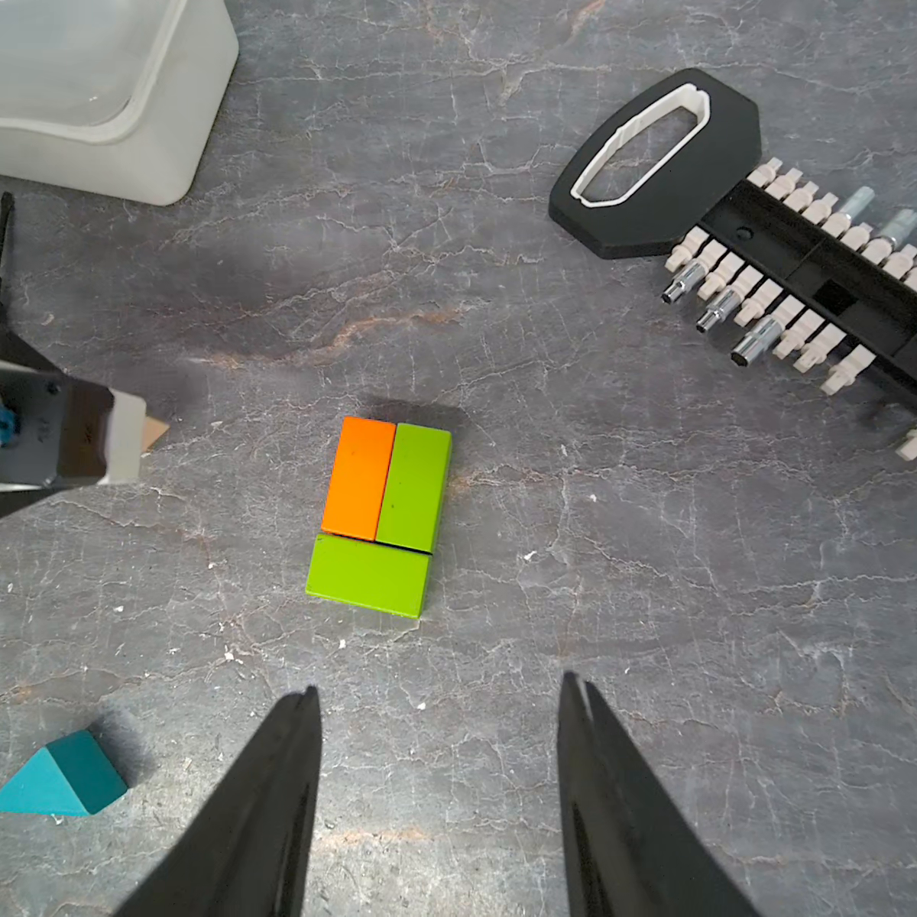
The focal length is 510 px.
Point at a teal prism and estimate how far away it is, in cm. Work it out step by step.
Position in the image: (69, 781)
Edges: (29, 759), (68, 815)
Span in the image = √((68 - 29)² + (815 - 759)²) = 68 px
Real span ≈ 3.3 cm
Distance from the camera = focal length × real span / span in the image = 510 × 3.3 / 68 = 24.8 cm
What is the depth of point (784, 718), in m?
0.26
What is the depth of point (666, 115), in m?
0.33
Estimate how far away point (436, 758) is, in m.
0.27
